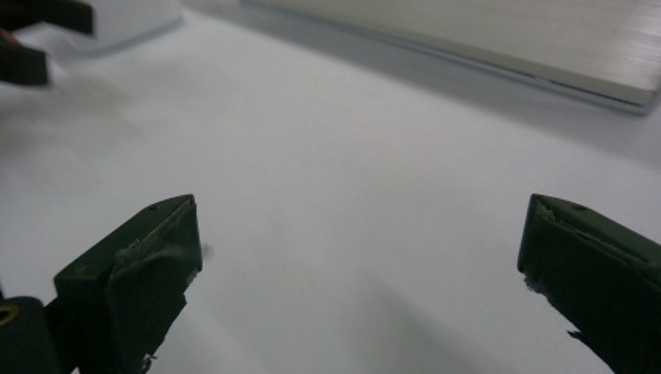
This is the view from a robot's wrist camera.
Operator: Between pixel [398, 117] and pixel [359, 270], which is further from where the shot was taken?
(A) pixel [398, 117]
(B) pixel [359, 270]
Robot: (A)
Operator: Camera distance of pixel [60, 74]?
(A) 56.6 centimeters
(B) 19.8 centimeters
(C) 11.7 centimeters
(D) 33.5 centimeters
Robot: (D)
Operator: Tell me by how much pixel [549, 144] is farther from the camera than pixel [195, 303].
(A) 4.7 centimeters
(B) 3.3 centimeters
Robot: (B)
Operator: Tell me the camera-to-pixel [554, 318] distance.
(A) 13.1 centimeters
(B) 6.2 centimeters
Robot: (A)
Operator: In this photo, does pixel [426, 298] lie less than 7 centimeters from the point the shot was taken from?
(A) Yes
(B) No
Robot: (B)
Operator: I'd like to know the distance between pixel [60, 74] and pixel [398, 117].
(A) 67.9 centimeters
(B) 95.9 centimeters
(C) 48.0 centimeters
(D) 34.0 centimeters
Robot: (D)
